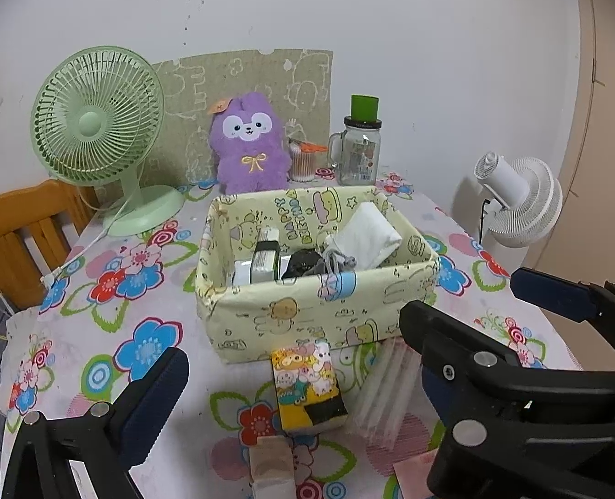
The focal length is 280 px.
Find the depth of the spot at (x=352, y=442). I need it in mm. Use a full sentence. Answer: The camera is separated from the spot at (x=352, y=442) by 182mm.
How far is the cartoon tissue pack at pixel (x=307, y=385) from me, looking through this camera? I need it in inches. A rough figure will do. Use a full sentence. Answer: The cartoon tissue pack at pixel (x=307, y=385) is at a depth of 8in.
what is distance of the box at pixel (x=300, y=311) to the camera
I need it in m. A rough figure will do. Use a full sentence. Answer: The depth of the box at pixel (x=300, y=311) is 0.20m.
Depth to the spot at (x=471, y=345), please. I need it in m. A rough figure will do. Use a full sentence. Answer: Looking through the camera, the spot at (x=471, y=345) is about 0.07m away.
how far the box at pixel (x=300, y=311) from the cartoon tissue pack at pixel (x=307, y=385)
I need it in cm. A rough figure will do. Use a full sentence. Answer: distance from the box at pixel (x=300, y=311) to the cartoon tissue pack at pixel (x=307, y=385) is roughly 6cm
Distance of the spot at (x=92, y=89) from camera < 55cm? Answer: Yes
